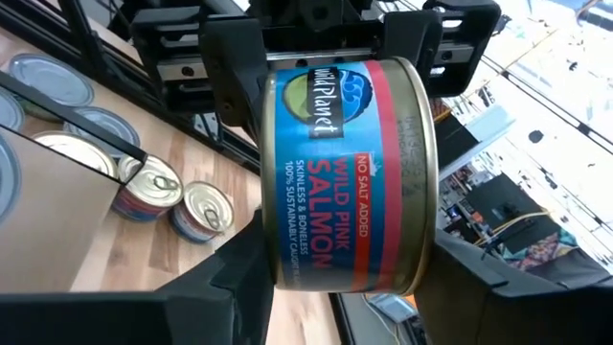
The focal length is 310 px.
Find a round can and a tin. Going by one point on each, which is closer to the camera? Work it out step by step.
Round can: at (350, 171), depth ≈ 8.4 cm
Tin: at (151, 193), depth ≈ 38.1 cm
Comparison: 8.4 < 38.1
Answer: round can
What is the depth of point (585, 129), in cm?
335.5
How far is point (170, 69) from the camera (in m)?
0.160
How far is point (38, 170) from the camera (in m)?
0.188
